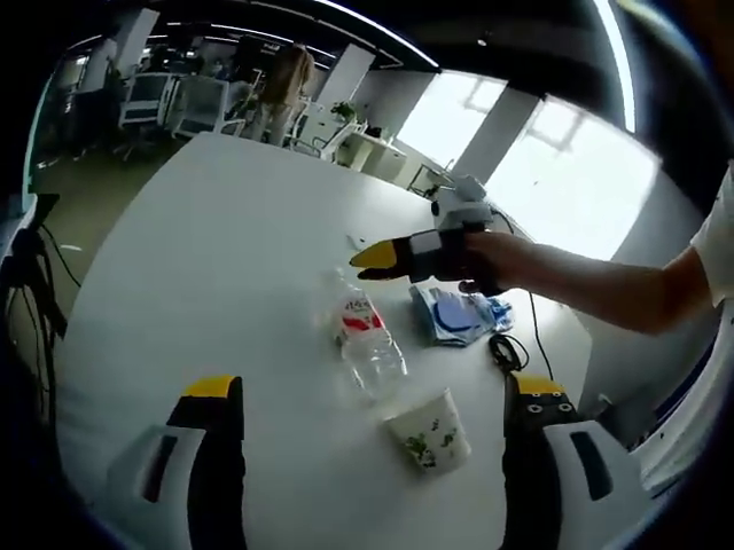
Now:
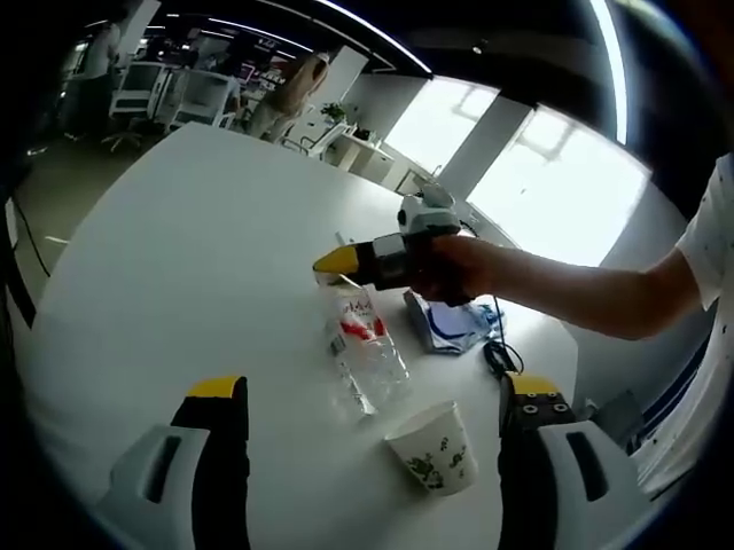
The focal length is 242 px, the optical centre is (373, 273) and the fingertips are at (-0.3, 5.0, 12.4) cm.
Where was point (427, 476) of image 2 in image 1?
[421, 454]
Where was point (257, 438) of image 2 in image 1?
[256, 432]
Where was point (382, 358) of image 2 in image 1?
[384, 349]
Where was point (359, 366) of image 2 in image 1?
[361, 356]
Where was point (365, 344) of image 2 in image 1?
[366, 337]
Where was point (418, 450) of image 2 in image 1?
[412, 431]
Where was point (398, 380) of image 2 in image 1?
[399, 370]
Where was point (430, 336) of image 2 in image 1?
[434, 329]
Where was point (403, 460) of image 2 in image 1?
[401, 440]
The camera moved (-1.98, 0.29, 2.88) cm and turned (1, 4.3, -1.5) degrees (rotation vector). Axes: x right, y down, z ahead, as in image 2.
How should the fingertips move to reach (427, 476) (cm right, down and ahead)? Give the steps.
Same point in image 1: (421, 454)
Lens distortion: too large to triangulate
Estimated depth ≈ 15.0 cm
Right of the camera ≈ 4.6 cm
Down from the camera ≈ 17.6 cm
From the fingertips = (right, down, depth) − fingertips = (4.6, 17.6, 15.0) − (-0.3, 5.0, 12.4) = (4.9, 12.6, 2.6) cm
Between the fingers? no
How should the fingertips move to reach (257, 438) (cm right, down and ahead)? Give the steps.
Same point in image 1: (256, 432)
Lens distortion: too large to triangulate
Estimated depth ≈ 13.8 cm
Right of the camera ≈ -9.0 cm
Down from the camera ≈ 12.7 cm
From the fingertips = (right, down, depth) − fingertips = (-9.0, 12.7, 13.8) − (-0.3, 5.0, 12.4) = (-8.7, 7.7, 1.4) cm
Between the fingers? no
